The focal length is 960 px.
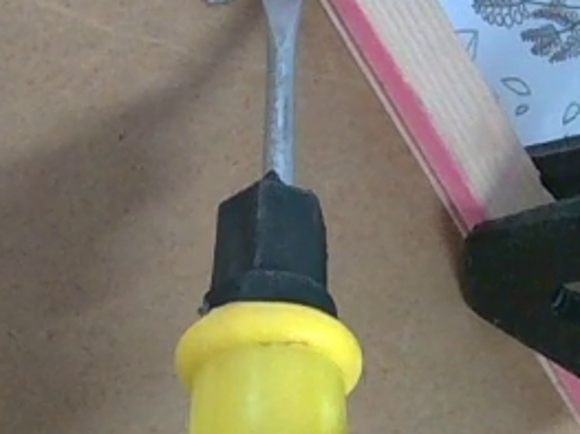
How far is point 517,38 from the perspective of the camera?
0.186m

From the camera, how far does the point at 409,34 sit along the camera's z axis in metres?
0.161

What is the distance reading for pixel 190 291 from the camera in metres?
0.146

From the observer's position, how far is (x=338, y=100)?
0.534 feet

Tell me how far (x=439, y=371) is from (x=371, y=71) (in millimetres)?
53

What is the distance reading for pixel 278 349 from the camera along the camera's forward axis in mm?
93

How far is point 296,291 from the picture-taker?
0.319 ft

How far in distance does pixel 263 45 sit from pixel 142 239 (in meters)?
0.039

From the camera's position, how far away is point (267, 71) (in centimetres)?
15.7

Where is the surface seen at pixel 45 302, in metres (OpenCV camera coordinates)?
(-0.035, 0.012, 0.135)

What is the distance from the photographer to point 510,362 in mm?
174

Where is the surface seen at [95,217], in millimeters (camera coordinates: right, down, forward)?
(-29, 0, 140)

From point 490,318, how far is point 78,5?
0.274ft

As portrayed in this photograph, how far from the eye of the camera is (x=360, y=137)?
0.164 m

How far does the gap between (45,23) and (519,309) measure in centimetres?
8.6

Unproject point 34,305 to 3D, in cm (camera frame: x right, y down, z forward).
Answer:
(-3.6, 1.2, 13.3)

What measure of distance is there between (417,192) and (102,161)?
57 millimetres
